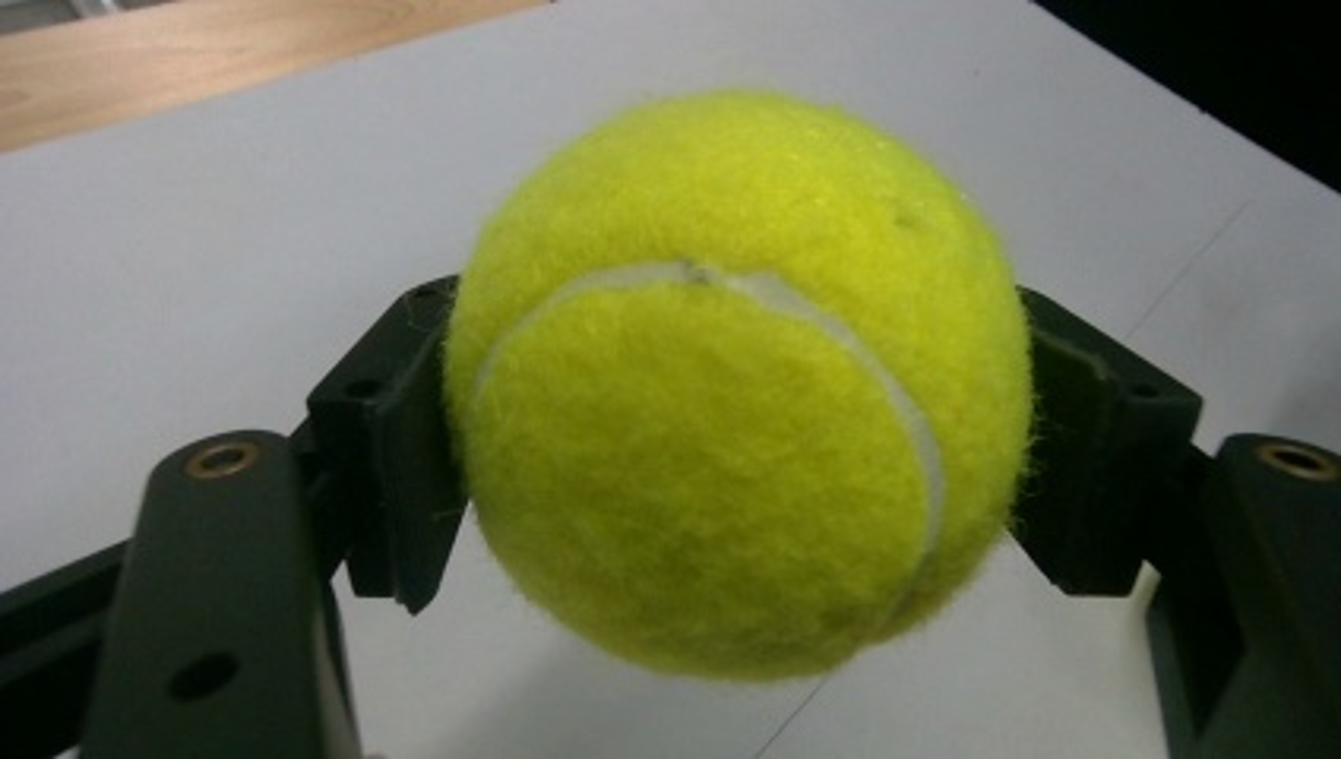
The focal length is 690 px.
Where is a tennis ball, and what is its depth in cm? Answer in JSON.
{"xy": [738, 362], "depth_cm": 6.2}
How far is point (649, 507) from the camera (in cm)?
6.7
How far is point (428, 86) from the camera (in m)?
0.283
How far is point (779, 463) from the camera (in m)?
0.064
